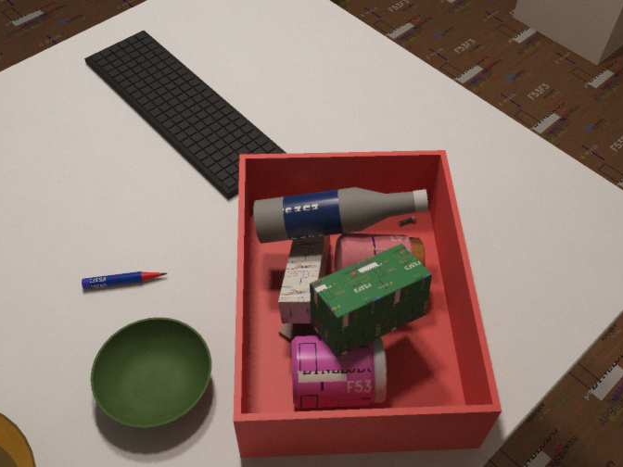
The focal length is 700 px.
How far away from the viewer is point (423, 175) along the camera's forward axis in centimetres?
104.9

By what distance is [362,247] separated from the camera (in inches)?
36.52

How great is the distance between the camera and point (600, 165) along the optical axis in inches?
95.71

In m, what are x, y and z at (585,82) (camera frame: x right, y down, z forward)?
(1.059, -0.586, 2.690)

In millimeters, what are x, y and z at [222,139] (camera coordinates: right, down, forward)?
(-150, -158, 1170)

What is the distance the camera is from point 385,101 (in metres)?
1.252

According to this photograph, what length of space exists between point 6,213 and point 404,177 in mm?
618

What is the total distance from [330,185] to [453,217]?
0.206m

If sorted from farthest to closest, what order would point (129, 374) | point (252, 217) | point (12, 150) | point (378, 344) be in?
1. point (12, 150)
2. point (252, 217)
3. point (129, 374)
4. point (378, 344)

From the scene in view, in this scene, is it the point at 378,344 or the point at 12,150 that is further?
the point at 12,150

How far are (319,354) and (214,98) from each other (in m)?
0.566

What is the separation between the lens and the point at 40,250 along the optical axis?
3.435 feet

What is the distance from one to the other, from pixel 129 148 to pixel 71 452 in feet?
1.692

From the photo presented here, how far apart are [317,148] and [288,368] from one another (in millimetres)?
409

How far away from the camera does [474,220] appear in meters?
1.094

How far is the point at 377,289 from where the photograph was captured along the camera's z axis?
2.708ft

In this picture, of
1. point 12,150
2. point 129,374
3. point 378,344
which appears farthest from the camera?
point 12,150

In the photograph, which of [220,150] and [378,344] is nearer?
[378,344]

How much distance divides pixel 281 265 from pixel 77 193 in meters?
0.356

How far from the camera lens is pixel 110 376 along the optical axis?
2.982 feet

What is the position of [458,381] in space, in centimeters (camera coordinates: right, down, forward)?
(19.6, 19.7, 92.8)

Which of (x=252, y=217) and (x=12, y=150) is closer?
(x=252, y=217)

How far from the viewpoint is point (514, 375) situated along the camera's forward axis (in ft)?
3.074
